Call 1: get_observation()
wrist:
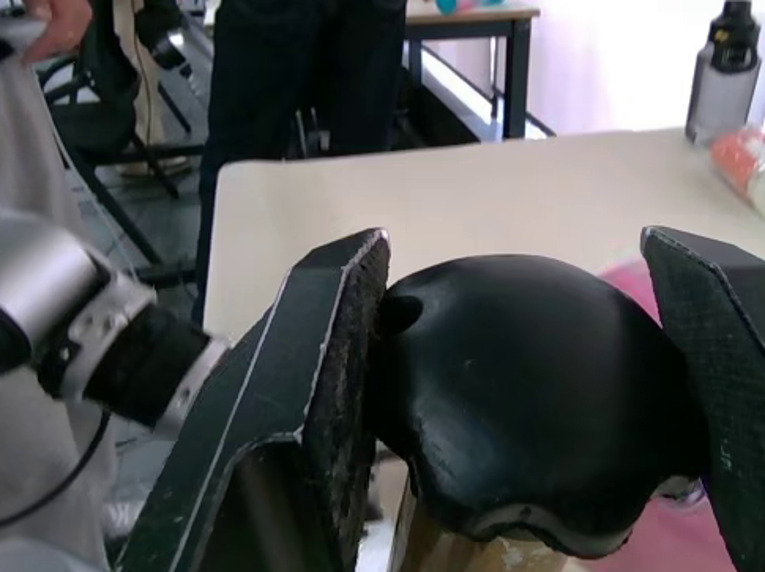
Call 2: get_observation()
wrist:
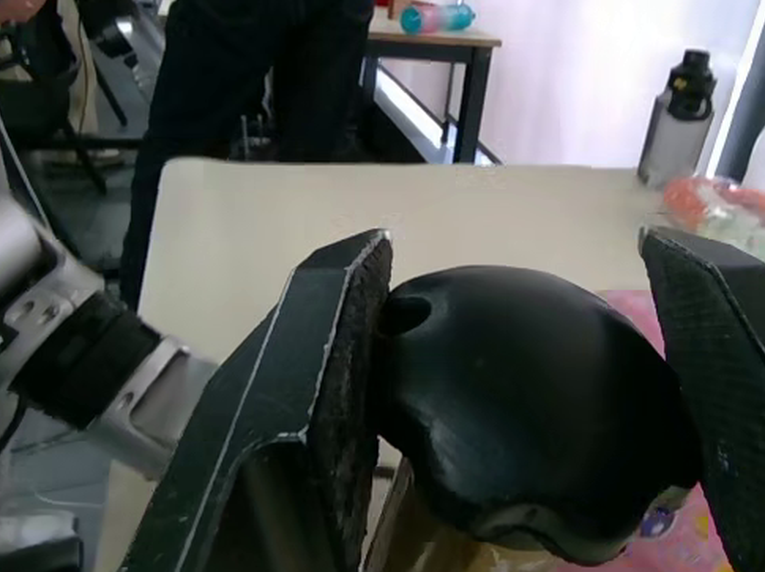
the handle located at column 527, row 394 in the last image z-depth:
7.1 cm
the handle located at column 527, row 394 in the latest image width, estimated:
4.2 cm
